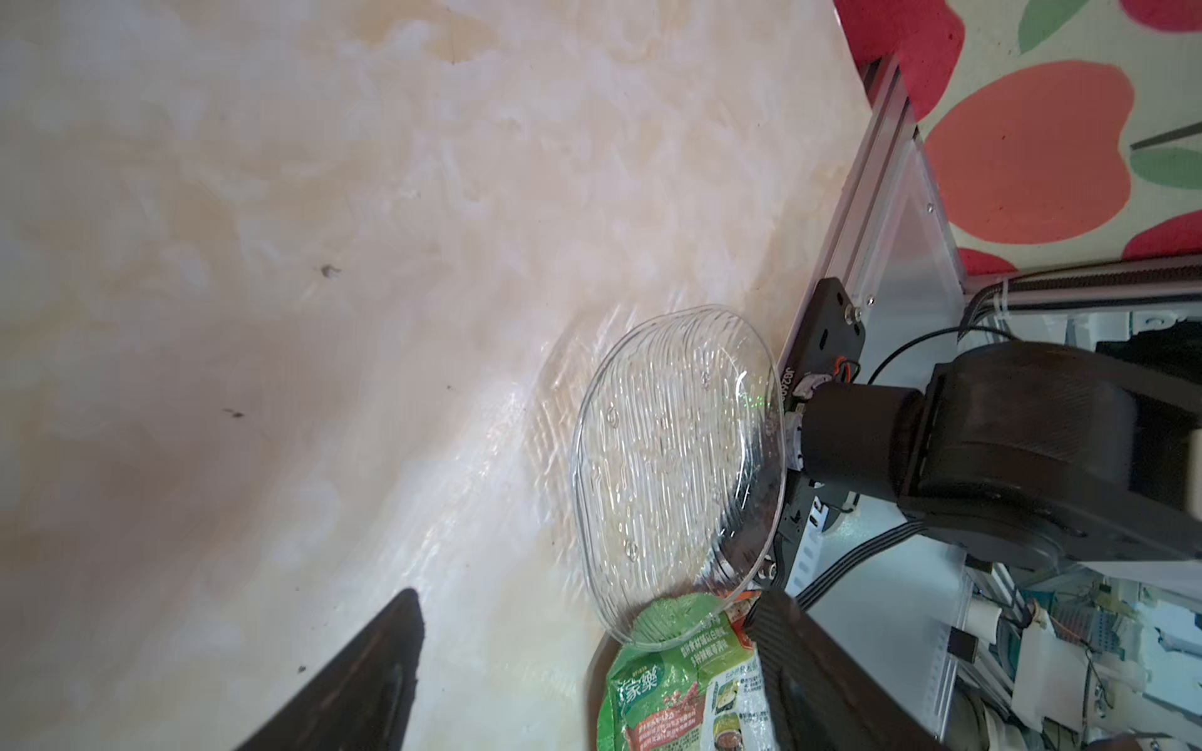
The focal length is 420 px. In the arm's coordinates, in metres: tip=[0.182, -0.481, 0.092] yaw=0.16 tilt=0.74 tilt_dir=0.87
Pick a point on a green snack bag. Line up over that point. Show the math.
Green snack bag: at (676, 689)
Spot straight below the gripper: (470, 511)
Error right in the image ≈ 0.101 m
Error up in the image ≈ -0.100 m
Image right, in the arm's axes = (cos(yaw), sin(yaw)) = (cos(0.16), sin(0.16)) = (0.987, 0.159)
Image up, in the arm's axes = (-sin(yaw), cos(yaw)) = (-0.159, 0.987)
Move = error right × image right + error up × image up = 0.101 × (0.987, 0.159) + (-0.100) × (-0.159, 0.987) = (0.116, -0.083) m
Target = tip + move = (0.182, -0.481) + (0.116, -0.083) = (0.298, -0.564) m
Distance to move = √(0.116² + (-0.083)²) = 0.143 m
Lined up before the move (within 0.02 m)? 0.143 ≥ 0.02, so no
